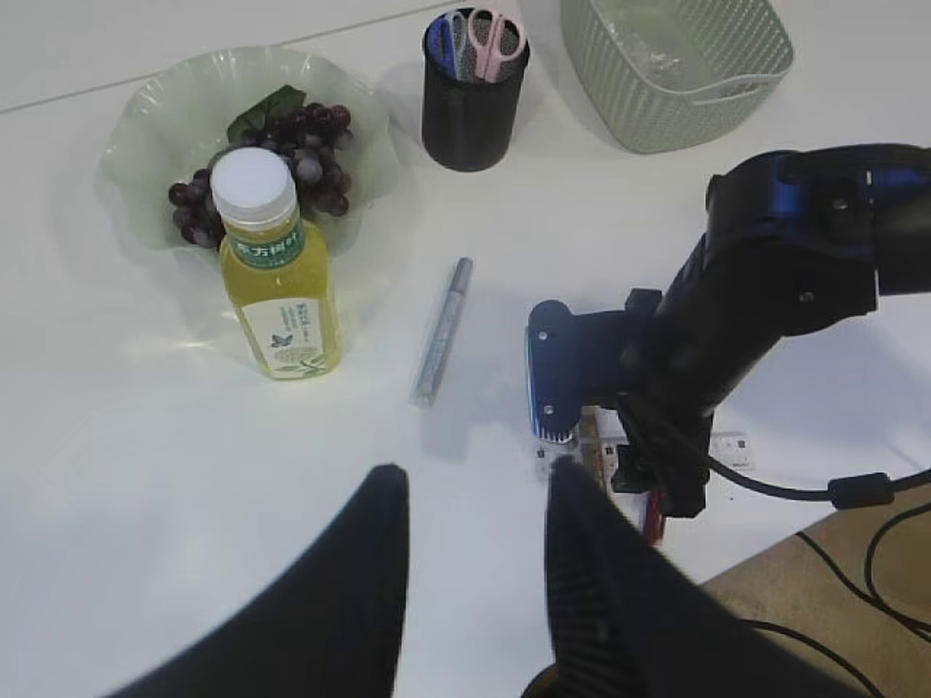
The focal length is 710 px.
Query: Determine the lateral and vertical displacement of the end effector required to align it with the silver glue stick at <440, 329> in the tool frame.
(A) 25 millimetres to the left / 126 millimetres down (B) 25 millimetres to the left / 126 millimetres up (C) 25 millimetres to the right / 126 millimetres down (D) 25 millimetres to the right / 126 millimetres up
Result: A
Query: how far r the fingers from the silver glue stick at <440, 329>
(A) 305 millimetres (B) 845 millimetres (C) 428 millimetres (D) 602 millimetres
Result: C
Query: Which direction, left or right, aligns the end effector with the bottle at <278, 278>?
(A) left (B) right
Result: A
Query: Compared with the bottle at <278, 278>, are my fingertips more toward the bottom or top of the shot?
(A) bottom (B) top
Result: A
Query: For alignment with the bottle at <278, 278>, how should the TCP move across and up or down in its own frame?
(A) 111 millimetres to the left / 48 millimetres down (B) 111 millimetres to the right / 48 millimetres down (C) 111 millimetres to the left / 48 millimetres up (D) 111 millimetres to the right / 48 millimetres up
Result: A
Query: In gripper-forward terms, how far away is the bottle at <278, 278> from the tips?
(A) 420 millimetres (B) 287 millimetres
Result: B
